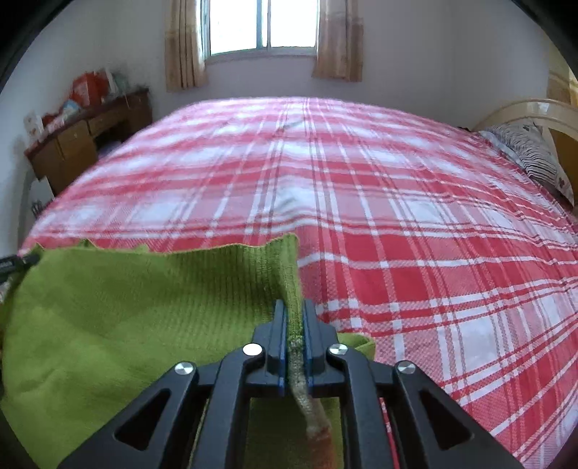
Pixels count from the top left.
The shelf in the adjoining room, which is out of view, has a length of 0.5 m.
how far away is the red-and-white plaid bedspread at (397, 217) from the camera in this shot
(in cm)

About 22.0 centimeters

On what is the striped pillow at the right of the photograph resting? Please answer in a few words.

On the bed.

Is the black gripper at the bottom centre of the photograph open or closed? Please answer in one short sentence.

The gripper is closed.

Find the depth of the ribbed green knit garment at (126, 307). (in cm)

About 12.5 centimeters

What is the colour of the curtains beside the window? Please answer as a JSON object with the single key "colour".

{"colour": "beige"}

At what distance from the camera does point (125, 285) appear in cm?

About 13.7 centimeters

So how far away from us is point (388, 316) in this picture in cm?

About 14.0 centimeters

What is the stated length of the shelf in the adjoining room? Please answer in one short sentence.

The stated length of the shelf is 0.5 m.

